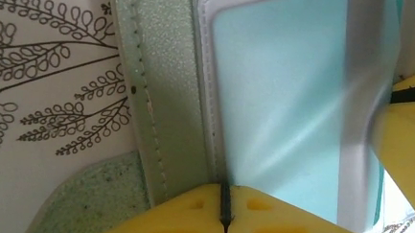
[INFO] in-plane offset from the tool axis to the teal credit card at (291, 96): Right 17 millimetres; up 25 millimetres
[INFO] TCP to the teal credit card at (291, 96) along tool axis: 11 millimetres
